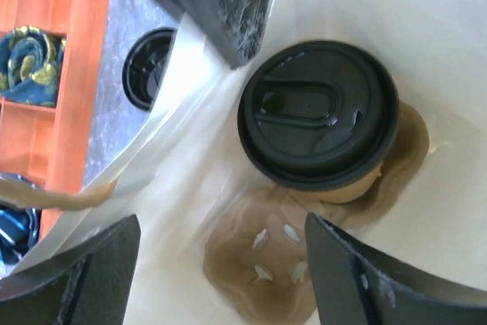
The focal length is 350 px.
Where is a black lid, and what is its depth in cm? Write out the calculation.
Position in the image: (318, 110)
Endpoints: (239, 110), (396, 120)
Apparent size = sqrt((396 - 239)**2 + (120 - 110)**2) = 157 px
Physical size ~ 9.0 cm
Distance from the camera = focal length * physical size / apparent size = 350 * 9.0 / 157 = 20.1 cm
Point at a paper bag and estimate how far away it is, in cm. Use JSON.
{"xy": [447, 237], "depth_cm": 28.6}
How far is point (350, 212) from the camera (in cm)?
28.7
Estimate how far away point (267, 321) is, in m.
0.301
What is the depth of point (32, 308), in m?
0.068
